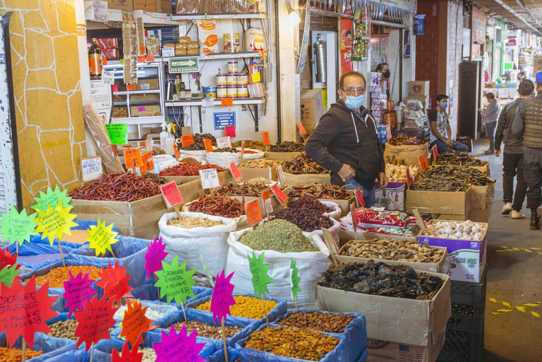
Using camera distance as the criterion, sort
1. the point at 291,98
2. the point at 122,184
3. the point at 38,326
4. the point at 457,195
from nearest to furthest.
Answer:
the point at 38,326 → the point at 122,184 → the point at 457,195 → the point at 291,98

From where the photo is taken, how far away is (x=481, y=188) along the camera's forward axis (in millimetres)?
6492

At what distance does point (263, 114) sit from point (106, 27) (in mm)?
2483

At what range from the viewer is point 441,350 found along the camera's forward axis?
4.00 metres

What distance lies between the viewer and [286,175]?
607 centimetres

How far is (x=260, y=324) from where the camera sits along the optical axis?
300cm

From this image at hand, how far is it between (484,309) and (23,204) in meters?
3.51

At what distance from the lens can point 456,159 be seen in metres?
8.06

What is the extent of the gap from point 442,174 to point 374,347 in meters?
3.97

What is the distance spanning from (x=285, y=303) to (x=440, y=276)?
889 mm

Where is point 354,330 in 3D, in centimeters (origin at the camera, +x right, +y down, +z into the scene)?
(40, 73, 287)

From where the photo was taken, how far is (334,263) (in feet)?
12.1

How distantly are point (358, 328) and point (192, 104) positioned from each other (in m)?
5.59

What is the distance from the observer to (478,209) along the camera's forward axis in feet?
21.4

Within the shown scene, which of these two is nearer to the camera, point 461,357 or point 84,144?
point 461,357

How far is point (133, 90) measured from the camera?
7.92 metres

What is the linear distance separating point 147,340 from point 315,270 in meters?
1.13

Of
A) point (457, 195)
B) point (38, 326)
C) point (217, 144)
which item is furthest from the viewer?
point (217, 144)

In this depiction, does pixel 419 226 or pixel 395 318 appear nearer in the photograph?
pixel 395 318

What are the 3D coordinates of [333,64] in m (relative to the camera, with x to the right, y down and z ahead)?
(1.13, -2.11, 10.81)

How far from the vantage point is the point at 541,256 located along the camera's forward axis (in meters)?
6.80

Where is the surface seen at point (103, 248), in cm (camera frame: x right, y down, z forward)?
(-99, 40, 339)

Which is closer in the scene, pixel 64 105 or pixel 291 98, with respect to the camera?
pixel 64 105
